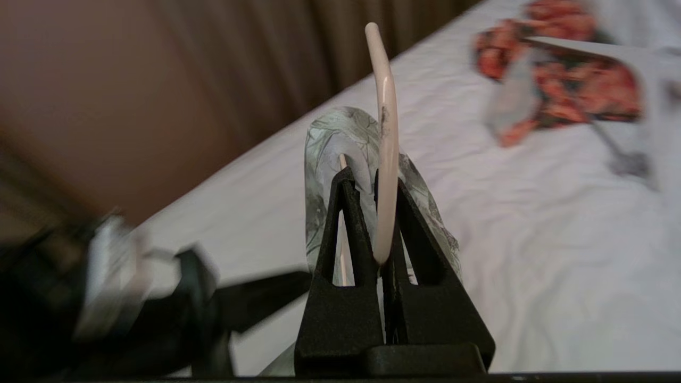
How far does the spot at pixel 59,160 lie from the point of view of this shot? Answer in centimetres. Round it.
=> 131 cm
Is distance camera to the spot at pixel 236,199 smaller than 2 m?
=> yep
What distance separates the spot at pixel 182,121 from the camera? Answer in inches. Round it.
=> 59 in
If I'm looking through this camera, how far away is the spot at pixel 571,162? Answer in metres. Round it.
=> 0.61 m
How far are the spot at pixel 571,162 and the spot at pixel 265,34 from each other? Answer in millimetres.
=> 1331 mm
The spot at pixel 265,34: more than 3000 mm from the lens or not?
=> nope
